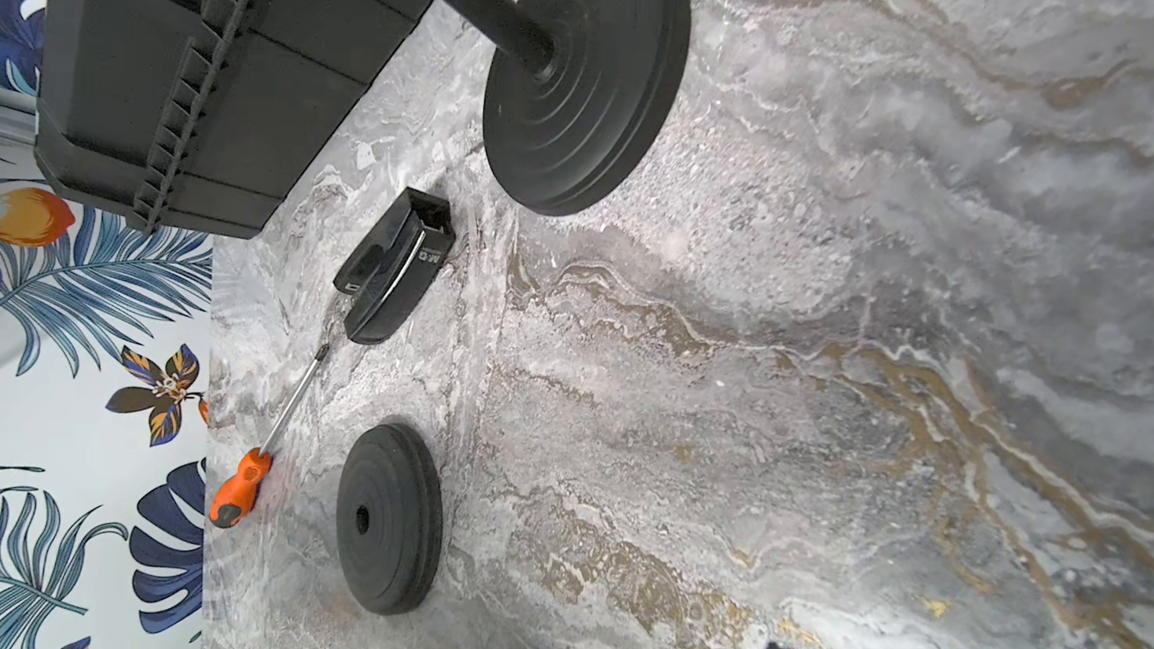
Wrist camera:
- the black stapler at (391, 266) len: 10.1 centimeters.
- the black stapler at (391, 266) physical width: 5.2 centimeters.
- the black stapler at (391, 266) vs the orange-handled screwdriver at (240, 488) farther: The orange-handled screwdriver.
